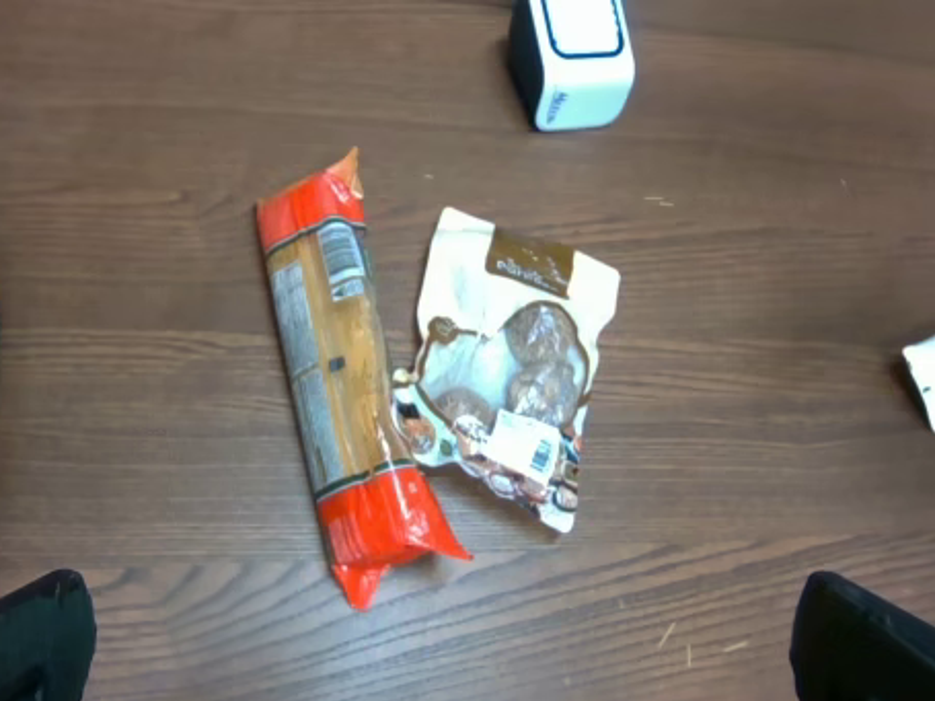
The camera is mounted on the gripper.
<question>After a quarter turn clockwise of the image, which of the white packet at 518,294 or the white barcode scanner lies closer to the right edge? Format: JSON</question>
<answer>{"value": "the white barcode scanner"}</answer>
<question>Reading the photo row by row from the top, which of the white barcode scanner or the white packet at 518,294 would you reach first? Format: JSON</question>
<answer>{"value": "the white barcode scanner"}</answer>
